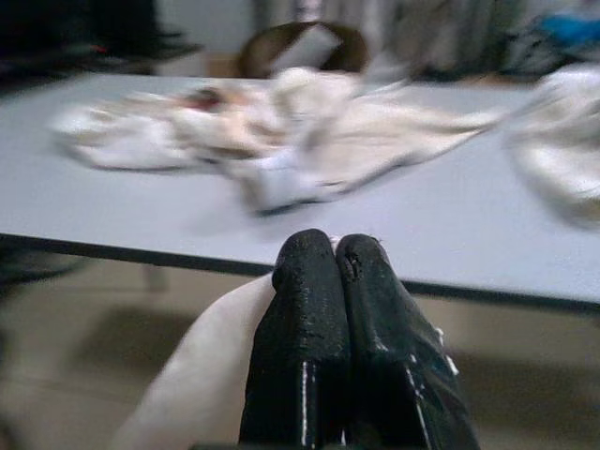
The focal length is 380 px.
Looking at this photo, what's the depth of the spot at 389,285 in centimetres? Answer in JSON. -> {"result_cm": 7.1}
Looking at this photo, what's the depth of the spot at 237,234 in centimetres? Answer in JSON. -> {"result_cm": 37.9}
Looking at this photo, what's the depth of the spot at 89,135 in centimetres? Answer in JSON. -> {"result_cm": 50.8}
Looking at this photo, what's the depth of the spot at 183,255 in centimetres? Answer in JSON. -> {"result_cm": 35.6}
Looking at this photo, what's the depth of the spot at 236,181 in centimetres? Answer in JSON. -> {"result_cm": 47.4}
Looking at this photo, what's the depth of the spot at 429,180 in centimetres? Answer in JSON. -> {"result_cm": 46.8}
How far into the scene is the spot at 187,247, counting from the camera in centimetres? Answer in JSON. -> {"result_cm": 36.4}
